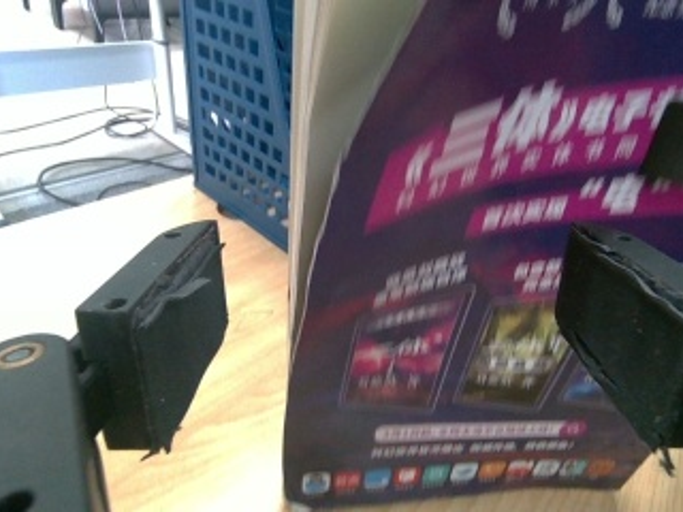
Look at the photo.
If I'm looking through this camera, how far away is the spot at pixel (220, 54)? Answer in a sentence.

The camera sees the spot at pixel (220, 54) at a depth of 1.2 feet.

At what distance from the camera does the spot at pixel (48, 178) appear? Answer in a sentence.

The spot at pixel (48, 178) is at a depth of 5.3 feet.

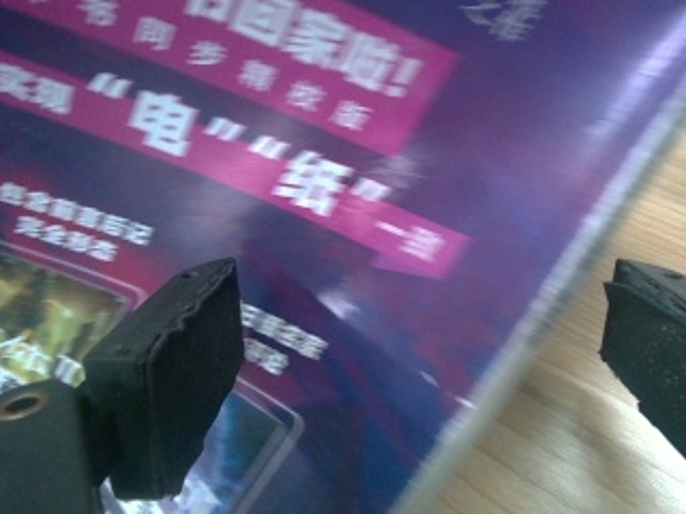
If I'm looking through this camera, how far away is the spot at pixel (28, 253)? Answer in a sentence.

The camera sees the spot at pixel (28, 253) at a depth of 0.4 feet.

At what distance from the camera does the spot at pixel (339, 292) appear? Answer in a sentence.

The spot at pixel (339, 292) is at a depth of 0.4 feet.

